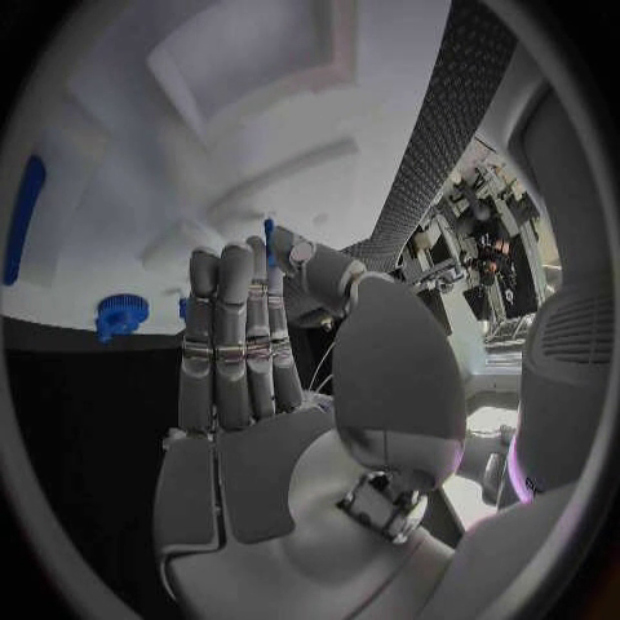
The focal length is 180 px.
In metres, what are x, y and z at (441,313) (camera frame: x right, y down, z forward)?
(0.982, 0.023, 1.041)

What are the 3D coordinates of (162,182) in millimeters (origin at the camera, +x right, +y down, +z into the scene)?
(-78, -55, 67)

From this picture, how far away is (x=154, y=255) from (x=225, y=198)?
0.073 m

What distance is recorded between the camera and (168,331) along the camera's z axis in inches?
10.04

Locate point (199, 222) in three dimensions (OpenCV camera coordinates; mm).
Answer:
(-76, -50, 107)

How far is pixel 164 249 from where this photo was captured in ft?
0.358

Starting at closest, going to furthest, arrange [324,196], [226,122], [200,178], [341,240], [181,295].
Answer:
1. [226,122]
2. [200,178]
3. [324,196]
4. [181,295]
5. [341,240]

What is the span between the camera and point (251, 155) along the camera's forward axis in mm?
81

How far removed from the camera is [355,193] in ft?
0.474

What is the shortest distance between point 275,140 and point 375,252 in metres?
0.304

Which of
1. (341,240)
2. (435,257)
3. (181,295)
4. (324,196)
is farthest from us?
(435,257)

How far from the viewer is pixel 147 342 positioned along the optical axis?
0.882ft

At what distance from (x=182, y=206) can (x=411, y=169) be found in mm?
200

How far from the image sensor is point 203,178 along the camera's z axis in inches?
3.15

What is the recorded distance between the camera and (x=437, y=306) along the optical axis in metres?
1.067

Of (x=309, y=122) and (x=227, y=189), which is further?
(x=227, y=189)

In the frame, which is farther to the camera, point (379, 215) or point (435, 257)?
point (435, 257)

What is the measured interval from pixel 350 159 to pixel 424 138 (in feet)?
0.246

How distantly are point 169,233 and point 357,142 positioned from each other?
14.0 centimetres

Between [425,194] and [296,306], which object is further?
[296,306]

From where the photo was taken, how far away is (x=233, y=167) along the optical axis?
83 millimetres

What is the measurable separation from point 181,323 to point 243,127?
0.895ft

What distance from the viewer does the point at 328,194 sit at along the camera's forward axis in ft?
0.438
